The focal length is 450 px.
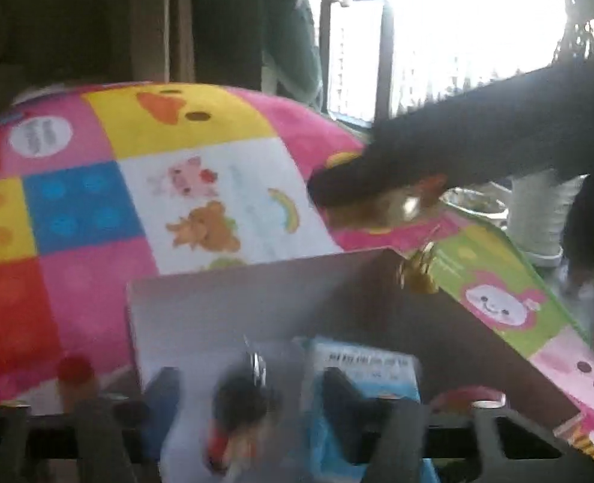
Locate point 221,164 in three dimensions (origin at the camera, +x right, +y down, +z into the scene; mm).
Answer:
(-80, -83, 470)

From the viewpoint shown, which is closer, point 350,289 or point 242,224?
point 350,289

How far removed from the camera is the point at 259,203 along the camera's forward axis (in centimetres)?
46.5

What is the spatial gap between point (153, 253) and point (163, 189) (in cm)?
7.5

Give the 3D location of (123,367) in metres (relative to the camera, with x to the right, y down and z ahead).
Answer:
(-0.119, 0.087, 0.284)

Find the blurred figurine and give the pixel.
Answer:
(240, 418)

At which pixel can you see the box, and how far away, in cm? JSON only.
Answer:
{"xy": [246, 304], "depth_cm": 29.5}

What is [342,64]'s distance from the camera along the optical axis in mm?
3051

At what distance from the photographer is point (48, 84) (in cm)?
78.1

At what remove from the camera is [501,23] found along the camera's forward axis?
1.994m

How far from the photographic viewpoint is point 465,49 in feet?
7.365

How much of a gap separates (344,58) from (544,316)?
294.9cm

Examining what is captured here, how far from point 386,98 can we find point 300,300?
8.852 feet

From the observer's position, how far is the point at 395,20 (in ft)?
8.421

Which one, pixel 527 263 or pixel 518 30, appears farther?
pixel 518 30

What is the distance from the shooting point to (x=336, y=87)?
3170 millimetres

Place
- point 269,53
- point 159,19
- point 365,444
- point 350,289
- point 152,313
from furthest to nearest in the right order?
point 269,53
point 159,19
point 350,289
point 152,313
point 365,444

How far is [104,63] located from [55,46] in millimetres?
208

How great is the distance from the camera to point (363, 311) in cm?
33.9
